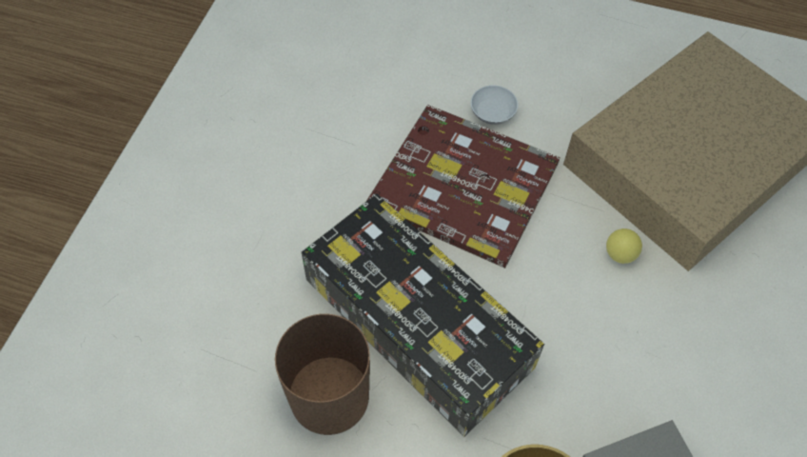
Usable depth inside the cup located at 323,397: 10.1 cm
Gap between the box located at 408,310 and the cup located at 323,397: 2.7 cm
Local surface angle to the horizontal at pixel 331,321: 89°
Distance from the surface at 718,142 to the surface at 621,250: 18.0 cm
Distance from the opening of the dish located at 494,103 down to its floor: 1.5 cm
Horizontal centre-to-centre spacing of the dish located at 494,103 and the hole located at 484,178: 11.3 cm
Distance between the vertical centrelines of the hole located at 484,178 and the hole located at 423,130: 10.2 cm
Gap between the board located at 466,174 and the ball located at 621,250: 9.1 cm
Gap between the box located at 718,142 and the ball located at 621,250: 2.2 cm
